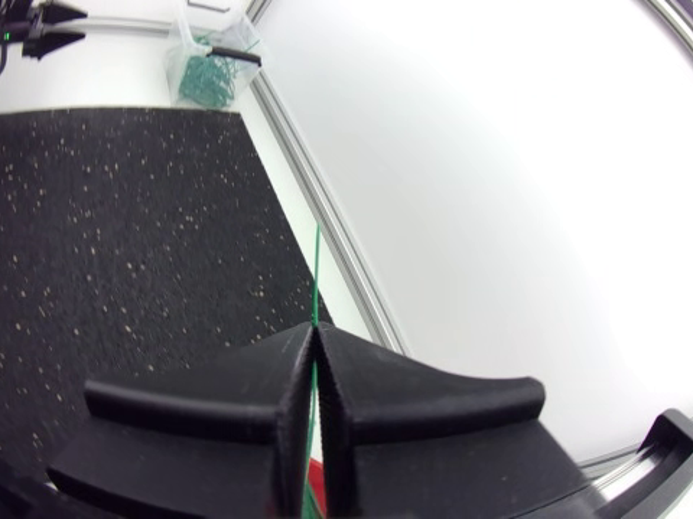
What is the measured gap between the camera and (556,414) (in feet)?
1.39

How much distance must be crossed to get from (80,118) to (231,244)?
379 millimetres

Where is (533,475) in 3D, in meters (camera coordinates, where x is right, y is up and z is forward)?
(0.026, -0.029, 0.032)

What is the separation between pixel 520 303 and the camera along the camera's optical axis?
18.18 inches

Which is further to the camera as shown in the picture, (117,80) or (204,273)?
(117,80)

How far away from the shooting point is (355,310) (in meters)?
0.63

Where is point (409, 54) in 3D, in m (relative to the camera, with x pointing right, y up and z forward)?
(0.122, 0.370, 0.505)

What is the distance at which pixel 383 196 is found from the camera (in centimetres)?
60.9

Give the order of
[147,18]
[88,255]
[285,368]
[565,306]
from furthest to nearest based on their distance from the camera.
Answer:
[147,18]
[565,306]
[88,255]
[285,368]

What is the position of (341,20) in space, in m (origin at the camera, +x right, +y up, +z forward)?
(0.000, 0.525, 0.585)

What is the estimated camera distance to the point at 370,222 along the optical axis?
641mm

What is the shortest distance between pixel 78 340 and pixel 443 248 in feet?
1.84

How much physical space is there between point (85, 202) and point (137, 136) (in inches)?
6.89

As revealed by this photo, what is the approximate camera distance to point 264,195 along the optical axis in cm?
60.2

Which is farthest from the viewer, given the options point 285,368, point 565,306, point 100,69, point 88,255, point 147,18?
point 147,18

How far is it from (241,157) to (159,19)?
1.809 ft

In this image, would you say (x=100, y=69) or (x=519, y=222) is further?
(x=100, y=69)

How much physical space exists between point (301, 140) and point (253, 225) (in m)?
0.28

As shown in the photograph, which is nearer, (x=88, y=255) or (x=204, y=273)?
(x=88, y=255)

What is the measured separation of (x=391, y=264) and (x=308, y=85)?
1.492 feet

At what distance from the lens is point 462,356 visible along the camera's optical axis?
1.786ft

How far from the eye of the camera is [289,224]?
23.89 inches

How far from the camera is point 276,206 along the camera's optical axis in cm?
60.7
